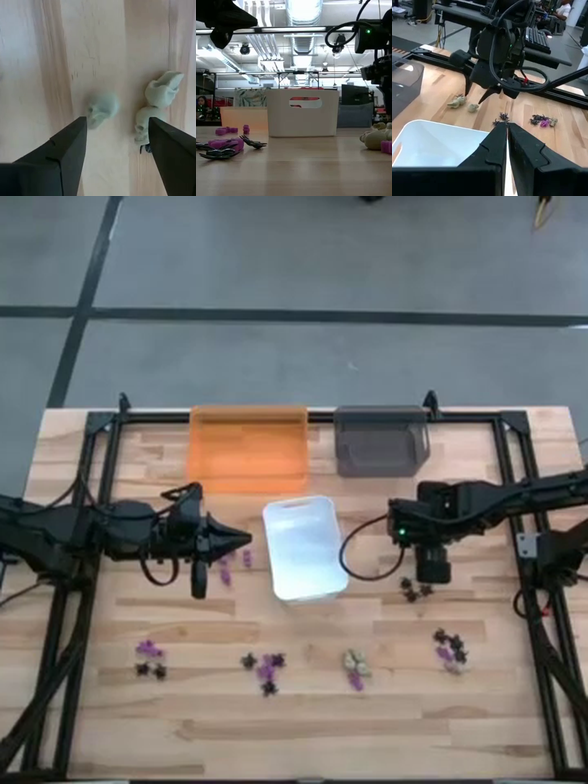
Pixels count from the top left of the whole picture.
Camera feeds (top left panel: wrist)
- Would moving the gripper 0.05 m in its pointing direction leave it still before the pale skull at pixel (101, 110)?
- no
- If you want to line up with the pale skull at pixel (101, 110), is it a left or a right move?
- left
